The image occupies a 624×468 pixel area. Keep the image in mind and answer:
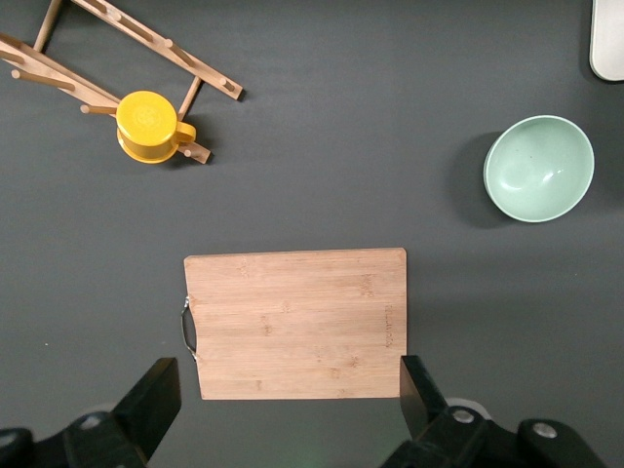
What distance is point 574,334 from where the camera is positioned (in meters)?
0.571

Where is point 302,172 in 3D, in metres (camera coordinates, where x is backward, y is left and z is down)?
(-0.547, 0.018, -0.096)

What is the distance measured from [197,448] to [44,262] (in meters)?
0.396

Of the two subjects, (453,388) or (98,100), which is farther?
(453,388)

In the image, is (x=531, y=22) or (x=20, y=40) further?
(x=20, y=40)

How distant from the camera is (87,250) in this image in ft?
1.923

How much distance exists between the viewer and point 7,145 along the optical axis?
56.1 centimetres

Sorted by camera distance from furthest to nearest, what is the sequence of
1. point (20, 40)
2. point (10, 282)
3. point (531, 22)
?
point (10, 282) > point (20, 40) > point (531, 22)

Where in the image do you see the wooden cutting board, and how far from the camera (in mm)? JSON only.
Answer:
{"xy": [296, 323], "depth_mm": 579}

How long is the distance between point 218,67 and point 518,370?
0.637 meters

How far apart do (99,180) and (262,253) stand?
269mm

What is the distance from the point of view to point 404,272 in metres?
0.554

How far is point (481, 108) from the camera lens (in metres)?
0.518

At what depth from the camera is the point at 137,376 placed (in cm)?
62.3

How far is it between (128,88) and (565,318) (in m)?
0.728

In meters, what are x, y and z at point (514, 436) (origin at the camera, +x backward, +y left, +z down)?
(-0.103, -0.055, 0.054)

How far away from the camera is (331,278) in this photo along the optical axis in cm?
56.2

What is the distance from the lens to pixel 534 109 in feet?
1.687
